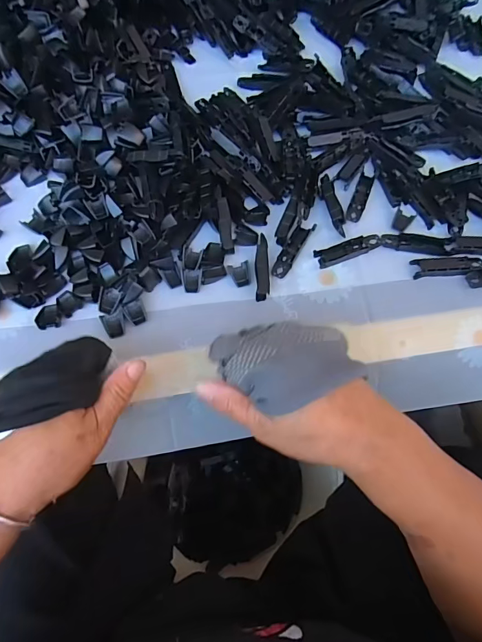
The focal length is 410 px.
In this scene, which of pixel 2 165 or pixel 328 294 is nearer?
pixel 328 294

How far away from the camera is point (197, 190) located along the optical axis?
1.256 feet

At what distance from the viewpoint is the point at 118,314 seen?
0.36m

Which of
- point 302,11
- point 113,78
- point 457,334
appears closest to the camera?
point 457,334

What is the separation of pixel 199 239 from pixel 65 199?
0.13m

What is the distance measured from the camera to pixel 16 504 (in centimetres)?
23.6

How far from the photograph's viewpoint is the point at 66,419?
25.4 centimetres

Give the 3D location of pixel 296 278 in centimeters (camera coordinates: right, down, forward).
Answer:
(5.1, -3.9, 38.1)

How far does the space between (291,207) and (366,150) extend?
0.11 m

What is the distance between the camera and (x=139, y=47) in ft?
1.50

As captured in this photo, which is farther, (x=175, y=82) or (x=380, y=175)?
(x=175, y=82)

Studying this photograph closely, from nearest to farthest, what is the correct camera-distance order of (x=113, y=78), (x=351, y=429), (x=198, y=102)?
(x=351, y=429) < (x=113, y=78) < (x=198, y=102)

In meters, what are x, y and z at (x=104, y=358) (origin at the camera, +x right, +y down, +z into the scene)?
(-0.101, 0.027, 0.307)

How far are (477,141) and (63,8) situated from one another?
438 mm

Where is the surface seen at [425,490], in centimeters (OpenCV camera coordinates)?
(11.2, 10.3, 25.3)

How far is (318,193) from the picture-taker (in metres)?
0.40

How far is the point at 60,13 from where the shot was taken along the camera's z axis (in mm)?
414

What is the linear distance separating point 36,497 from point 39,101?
0.38 m

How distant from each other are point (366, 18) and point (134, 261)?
1.278ft

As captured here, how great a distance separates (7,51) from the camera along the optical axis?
0.40 metres

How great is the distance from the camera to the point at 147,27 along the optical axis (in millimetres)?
485

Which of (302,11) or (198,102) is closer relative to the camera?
(198,102)

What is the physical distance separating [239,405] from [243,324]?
0.10 metres
